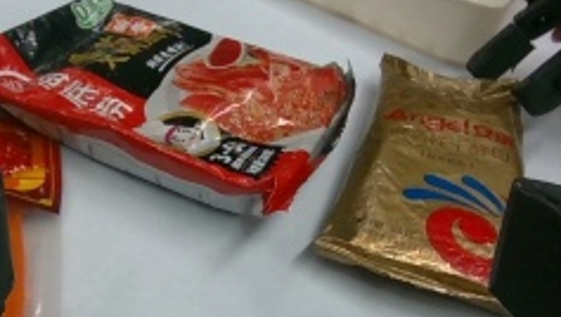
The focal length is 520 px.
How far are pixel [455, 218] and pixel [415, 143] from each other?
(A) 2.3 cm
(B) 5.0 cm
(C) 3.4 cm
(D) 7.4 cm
B
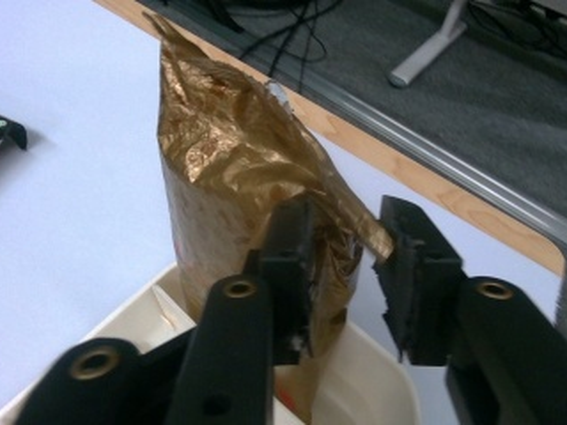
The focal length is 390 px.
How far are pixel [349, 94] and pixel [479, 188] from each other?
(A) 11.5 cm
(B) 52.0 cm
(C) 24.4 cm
B
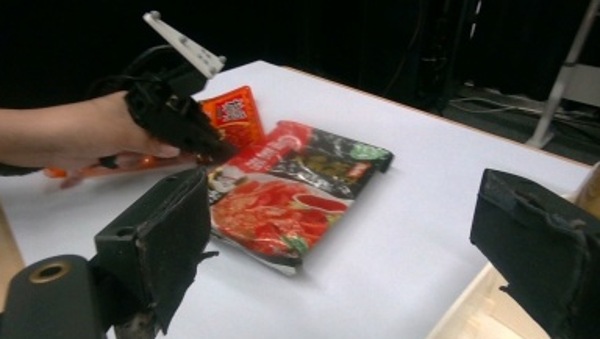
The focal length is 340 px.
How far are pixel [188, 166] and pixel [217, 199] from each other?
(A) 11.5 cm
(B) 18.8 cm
A
